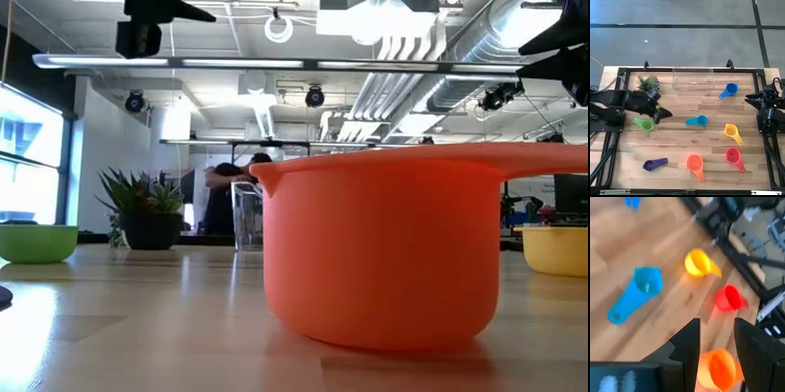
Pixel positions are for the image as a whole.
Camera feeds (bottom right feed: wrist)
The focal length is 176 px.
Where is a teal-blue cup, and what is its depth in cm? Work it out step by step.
Position in the image: (634, 294)
Opposite edges: (620, 324), (656, 267)
Span in the image = √((656 − 620)² + (324 − 267)²) = 67 px
True span ≈ 13.6 cm
Depth = focal length × true span ÷ span in the image = 176 × 13.6 ÷ 67 = 35.7 cm
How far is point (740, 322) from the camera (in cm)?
9.7
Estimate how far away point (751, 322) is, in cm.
63.1
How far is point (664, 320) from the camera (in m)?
0.39
